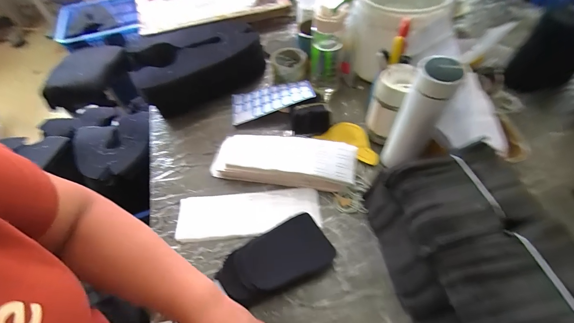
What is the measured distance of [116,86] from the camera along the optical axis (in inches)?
51.89

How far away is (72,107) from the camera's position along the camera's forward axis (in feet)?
3.677

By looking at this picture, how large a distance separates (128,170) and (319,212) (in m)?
0.494

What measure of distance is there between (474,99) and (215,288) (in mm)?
539

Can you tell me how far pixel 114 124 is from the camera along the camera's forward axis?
2.525 feet

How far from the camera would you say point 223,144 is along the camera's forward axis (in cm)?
58.2

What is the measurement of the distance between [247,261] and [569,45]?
0.795 m

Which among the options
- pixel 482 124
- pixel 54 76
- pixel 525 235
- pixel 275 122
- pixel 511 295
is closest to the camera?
pixel 511 295

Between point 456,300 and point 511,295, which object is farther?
point 456,300

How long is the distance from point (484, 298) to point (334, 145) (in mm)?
339

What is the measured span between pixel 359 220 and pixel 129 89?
4.829ft

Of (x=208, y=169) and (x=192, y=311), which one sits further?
(x=208, y=169)

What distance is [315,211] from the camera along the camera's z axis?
498 millimetres

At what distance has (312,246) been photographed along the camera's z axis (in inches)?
16.89

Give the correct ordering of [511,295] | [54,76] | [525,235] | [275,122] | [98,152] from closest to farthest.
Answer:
[511,295] → [525,235] → [275,122] → [98,152] → [54,76]

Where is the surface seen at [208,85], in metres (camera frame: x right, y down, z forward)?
(-0.195, -0.191, 0.655)

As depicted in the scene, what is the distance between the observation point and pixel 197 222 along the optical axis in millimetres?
495

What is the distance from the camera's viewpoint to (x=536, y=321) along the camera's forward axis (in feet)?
0.780

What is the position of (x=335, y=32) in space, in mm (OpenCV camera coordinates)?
(106, -281, 569)

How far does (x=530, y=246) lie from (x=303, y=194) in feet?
1.078

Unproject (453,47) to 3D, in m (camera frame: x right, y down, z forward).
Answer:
(0.283, -0.193, 0.444)

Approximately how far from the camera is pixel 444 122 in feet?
1.509

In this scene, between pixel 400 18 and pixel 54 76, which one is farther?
pixel 54 76
